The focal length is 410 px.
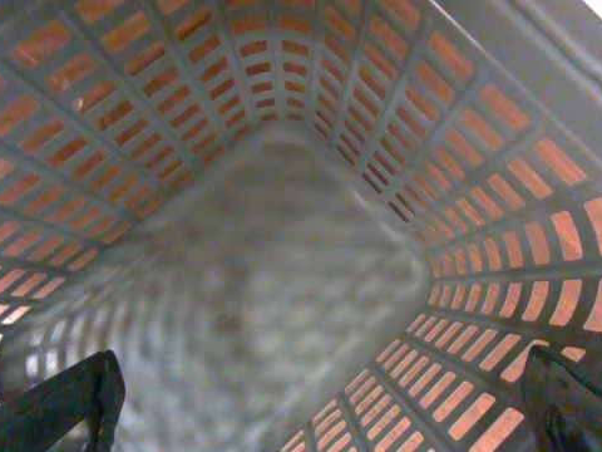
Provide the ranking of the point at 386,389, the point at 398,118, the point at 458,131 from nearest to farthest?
the point at 458,131
the point at 398,118
the point at 386,389

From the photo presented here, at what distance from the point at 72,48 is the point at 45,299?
0.809 feet

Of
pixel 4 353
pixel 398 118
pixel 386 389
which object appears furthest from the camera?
pixel 4 353

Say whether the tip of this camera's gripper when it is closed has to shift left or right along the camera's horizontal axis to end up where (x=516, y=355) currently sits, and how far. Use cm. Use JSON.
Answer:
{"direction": "right", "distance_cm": 10.0}

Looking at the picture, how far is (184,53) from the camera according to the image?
0.873 ft

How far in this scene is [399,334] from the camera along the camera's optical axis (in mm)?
365

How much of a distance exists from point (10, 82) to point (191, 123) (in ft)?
0.443

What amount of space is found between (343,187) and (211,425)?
0.247 meters

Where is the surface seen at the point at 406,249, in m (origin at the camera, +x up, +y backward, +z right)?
(-0.022, -0.381, 0.101)

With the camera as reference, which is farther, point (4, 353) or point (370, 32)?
point (4, 353)

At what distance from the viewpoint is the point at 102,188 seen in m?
0.310

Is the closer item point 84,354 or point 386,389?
point 386,389

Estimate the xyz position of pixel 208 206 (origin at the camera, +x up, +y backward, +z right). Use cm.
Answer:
(1.9, -39.6, -8.8)

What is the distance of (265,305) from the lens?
378 millimetres

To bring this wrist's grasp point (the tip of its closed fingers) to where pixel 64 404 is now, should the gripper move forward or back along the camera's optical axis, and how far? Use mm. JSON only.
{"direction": "back", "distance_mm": 19}

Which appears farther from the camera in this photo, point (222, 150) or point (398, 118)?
point (222, 150)

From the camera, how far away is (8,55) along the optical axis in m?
0.192

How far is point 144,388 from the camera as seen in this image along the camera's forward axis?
368 millimetres

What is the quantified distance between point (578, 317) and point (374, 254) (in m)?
0.221

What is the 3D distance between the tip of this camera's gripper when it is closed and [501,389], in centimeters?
13.2

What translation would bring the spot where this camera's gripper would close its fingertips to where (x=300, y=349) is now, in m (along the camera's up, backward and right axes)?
(-0.078, -0.275, -0.005)

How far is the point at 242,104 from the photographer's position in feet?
1.167

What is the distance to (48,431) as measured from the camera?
73 mm

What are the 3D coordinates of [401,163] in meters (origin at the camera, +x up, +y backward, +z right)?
(0.047, -0.303, 0.076)

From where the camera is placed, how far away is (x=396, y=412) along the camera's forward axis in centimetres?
24.6

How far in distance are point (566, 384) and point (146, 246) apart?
37.0cm

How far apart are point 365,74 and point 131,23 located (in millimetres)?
138
